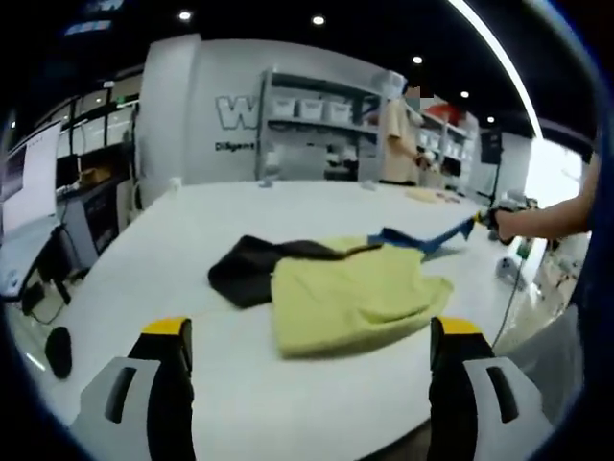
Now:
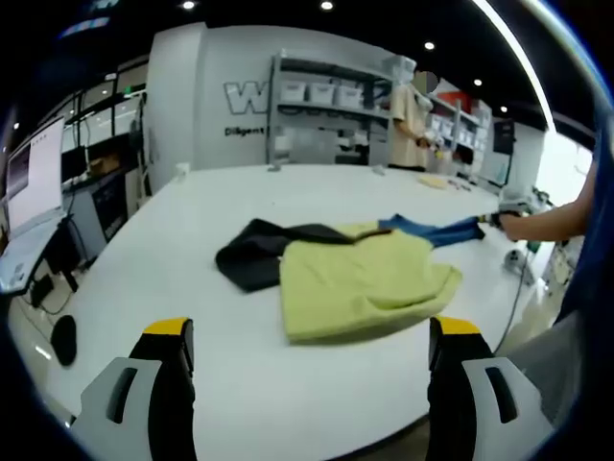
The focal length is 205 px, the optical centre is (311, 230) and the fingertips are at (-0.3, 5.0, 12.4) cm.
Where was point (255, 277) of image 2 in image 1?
[247, 293]
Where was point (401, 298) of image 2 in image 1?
[392, 311]
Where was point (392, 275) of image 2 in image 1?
[383, 288]
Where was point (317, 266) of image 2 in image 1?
[308, 281]
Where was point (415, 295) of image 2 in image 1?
[406, 308]
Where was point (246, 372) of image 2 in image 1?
[240, 386]
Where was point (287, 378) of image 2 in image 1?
[282, 392]
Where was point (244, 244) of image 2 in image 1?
[235, 260]
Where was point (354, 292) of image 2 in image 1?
[346, 306]
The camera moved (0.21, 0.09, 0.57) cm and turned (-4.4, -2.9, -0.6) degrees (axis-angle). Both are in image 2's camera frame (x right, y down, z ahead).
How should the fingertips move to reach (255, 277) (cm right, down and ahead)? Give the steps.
In image 1: (247, 293)
Lens distortion: small
Without the rotation = (247, 293) rotated by (4.4, 2.9, 0.6) degrees = (259, 275)
Parallax in x = 259 − 255 = 4 px, too small to triangulate
Estimated depth ≈ 31.2 cm
Right of the camera ≈ -8.9 cm
Down from the camera ≈ 7.5 cm
Offset = (right, down, depth) − fingertips = (-8.9, 7.5, 31.2) − (-0.3, 5.0, 12.4) = (-8.6, 2.5, 18.8) cm
If I closed now, would that point be between the fingertips? no
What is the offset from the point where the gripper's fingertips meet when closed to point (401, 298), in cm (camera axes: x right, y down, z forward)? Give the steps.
In image 1: (392, 311)
Lens distortion: too large to triangulate
Estimated depth ≈ 26.8 cm
Right of the camera ≈ 13.2 cm
Down from the camera ≈ 9.9 cm
Offset = (right, down, depth) − fingertips = (13.2, 9.9, 26.8) − (-0.3, 5.0, 12.4) = (13.5, 4.9, 14.4) cm
If I closed now, would that point be between the fingertips? no
